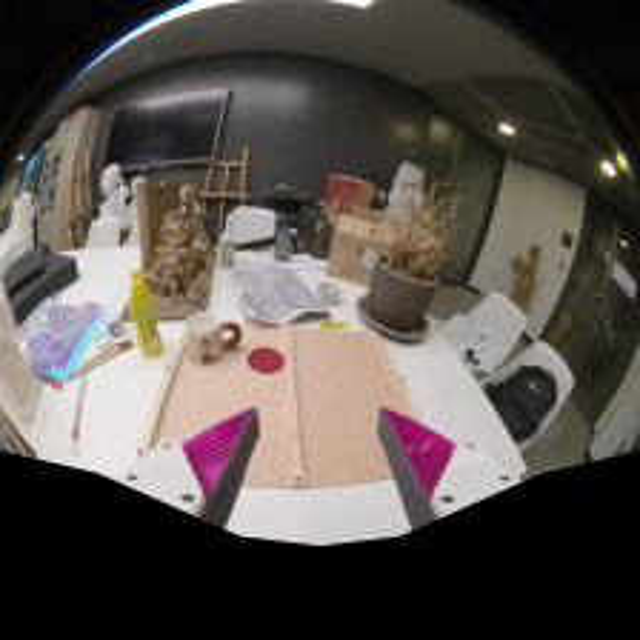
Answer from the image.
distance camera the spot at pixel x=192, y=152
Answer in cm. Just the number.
180.3

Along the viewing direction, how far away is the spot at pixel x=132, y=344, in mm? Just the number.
511

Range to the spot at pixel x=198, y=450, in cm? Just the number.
9.8

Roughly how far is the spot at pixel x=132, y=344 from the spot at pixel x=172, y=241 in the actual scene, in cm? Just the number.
36.4

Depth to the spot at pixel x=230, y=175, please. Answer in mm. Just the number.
2118

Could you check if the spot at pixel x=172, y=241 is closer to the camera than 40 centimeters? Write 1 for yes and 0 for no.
0

